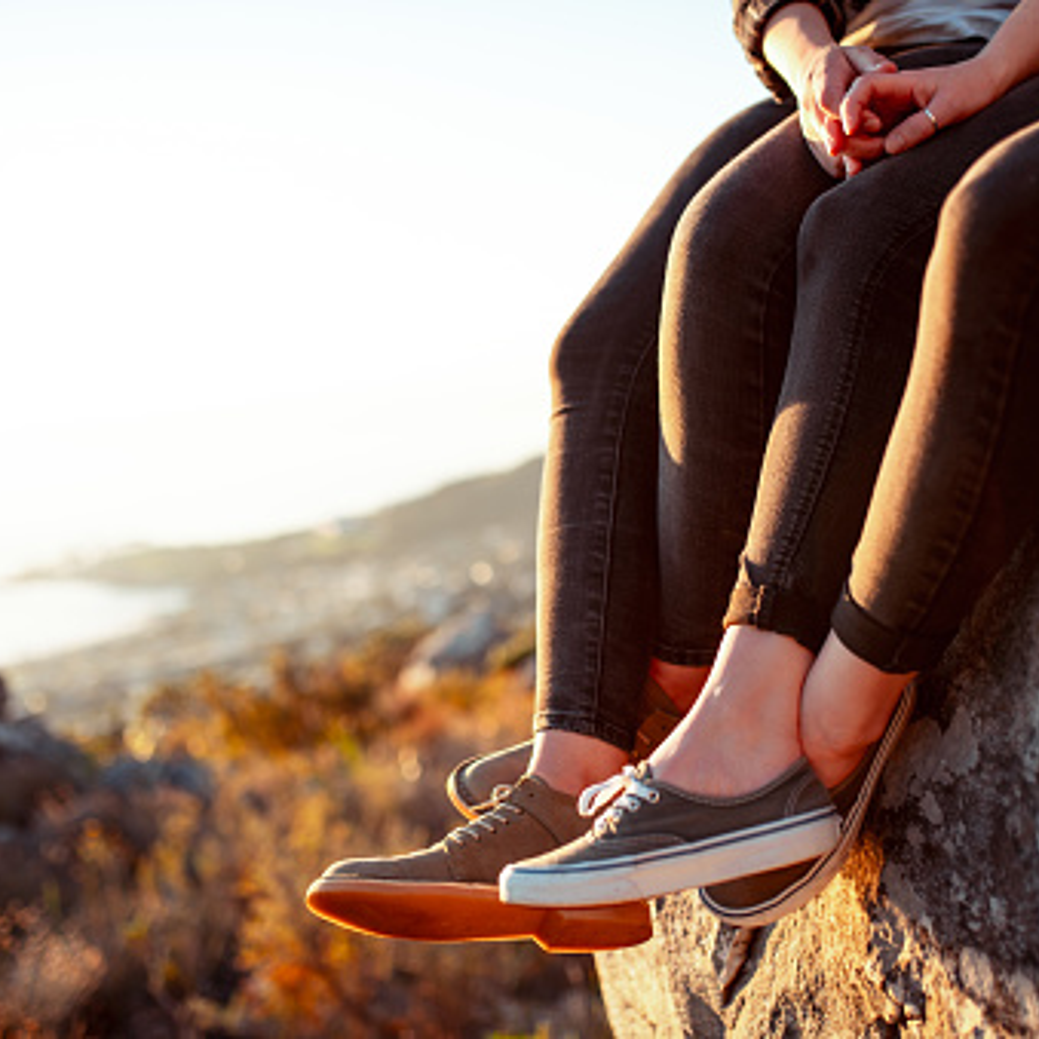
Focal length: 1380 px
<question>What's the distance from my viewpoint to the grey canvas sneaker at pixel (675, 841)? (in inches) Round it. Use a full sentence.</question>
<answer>The estimated depth of the grey canvas sneaker at pixel (675, 841) from the camera is 40 in.</answer>
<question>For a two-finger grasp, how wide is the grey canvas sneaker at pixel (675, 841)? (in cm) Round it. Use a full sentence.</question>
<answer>The span of the grey canvas sneaker at pixel (675, 841) from edge to edge is 9 cm.</answer>
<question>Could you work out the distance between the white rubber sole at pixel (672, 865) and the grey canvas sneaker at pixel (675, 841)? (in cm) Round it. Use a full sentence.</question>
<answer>The actual distance between the white rubber sole at pixel (672, 865) and the grey canvas sneaker at pixel (675, 841) is close to 2 cm.</answer>
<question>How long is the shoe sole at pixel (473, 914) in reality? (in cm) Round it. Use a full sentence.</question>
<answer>Measured end to end, the shoe sole at pixel (473, 914) is approximately 28 cm.</answer>
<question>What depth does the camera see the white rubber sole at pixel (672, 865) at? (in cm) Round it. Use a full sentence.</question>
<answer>Measured from the camera, the white rubber sole at pixel (672, 865) is 100 cm away.</answer>
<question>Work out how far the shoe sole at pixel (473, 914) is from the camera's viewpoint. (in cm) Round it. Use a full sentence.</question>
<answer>The range from the camera to the shoe sole at pixel (473, 914) is 111 cm.</answer>
